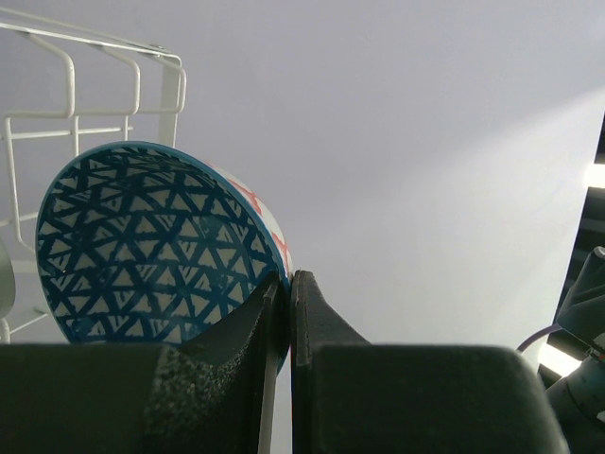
what depth is point column 582, row 396 at
Answer:
27.9cm
What's the depth of point column 424, row 278 in this frame?
Answer:
61.2cm
Is point column 336, row 341 more than 10cm from where the picture was taken?
Answer:
No
distance camera point column 458, row 269
Answer:
62.8cm
From this vantage point, how far off is point column 385, row 332?
Answer:
60.9cm
What is the depth value of point column 302, row 156?
Answer:
51.2cm
